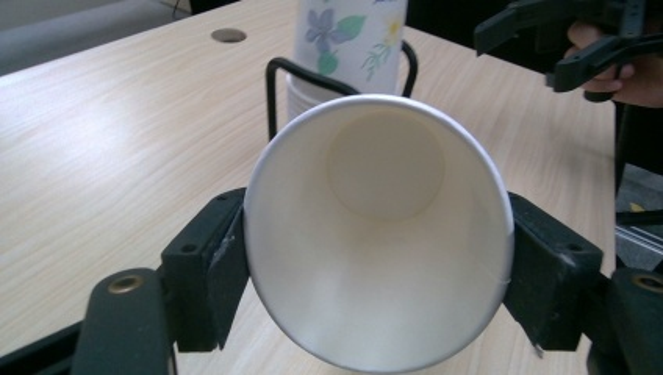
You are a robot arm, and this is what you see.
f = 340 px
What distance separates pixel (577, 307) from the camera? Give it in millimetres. 66 millimetres
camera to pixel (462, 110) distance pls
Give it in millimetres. 424 millimetres
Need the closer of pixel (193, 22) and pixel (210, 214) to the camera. Pixel (210, 214)
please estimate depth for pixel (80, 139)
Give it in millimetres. 307 millimetres
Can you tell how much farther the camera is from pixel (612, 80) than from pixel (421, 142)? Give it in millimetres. 182 millimetres
